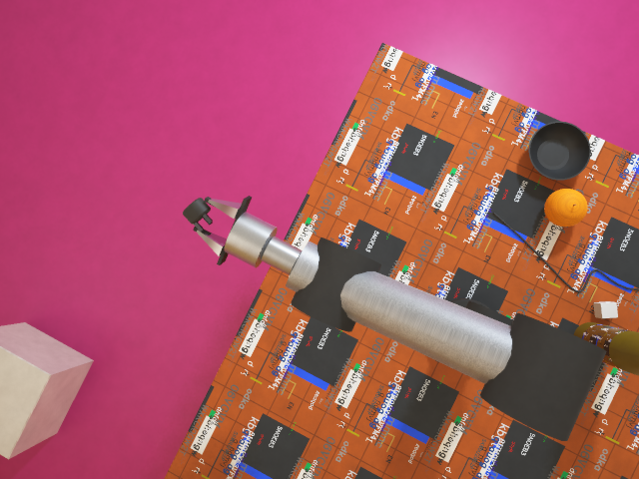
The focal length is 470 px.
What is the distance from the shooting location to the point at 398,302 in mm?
661

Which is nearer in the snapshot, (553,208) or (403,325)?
(403,325)

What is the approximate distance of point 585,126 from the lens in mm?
1955

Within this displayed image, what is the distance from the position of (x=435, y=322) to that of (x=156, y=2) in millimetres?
2125

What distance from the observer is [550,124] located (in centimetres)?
104.1

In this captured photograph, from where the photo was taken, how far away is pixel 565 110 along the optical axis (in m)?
1.97

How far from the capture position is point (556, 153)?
3.507 ft

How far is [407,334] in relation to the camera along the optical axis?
0.65 m

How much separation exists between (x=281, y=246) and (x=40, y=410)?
5.294 feet

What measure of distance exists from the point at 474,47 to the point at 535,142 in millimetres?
1139

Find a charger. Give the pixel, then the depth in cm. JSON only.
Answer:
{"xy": [198, 213], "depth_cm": 75.5}

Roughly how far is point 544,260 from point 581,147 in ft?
0.86

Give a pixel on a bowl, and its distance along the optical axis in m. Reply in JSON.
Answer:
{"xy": [559, 151], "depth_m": 1.069}

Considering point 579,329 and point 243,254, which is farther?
point 579,329

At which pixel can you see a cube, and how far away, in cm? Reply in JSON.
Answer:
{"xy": [605, 309], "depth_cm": 101.1}

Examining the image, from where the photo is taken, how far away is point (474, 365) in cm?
59.8

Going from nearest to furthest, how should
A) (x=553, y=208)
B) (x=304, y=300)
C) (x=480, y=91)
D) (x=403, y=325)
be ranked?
(x=403, y=325) < (x=304, y=300) < (x=553, y=208) < (x=480, y=91)

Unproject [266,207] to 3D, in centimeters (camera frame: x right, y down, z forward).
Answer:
(-23.0, -14.0, 204.4)

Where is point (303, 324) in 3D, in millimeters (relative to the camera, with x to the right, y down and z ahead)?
(-38, 197, 1095)

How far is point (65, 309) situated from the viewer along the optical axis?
2.09 metres
